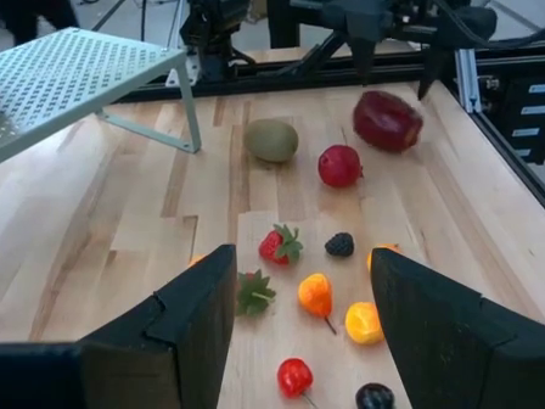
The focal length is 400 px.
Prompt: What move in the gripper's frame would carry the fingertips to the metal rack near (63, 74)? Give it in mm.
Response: left: 224 mm, up: 33 mm and forward: 327 mm

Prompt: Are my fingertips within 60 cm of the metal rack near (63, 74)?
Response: yep

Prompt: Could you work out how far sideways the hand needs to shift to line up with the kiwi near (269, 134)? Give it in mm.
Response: left: 11 mm

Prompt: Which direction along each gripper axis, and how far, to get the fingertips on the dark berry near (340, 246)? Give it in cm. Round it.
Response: right: 5 cm, down: 12 cm and forward: 23 cm

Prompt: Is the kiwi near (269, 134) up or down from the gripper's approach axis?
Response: down

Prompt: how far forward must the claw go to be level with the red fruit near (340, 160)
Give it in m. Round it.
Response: ~0.32 m

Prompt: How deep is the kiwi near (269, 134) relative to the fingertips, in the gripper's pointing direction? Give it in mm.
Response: ~371 mm

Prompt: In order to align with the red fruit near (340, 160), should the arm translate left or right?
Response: right

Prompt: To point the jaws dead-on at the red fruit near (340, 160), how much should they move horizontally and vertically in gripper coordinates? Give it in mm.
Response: right: 66 mm and down: 56 mm

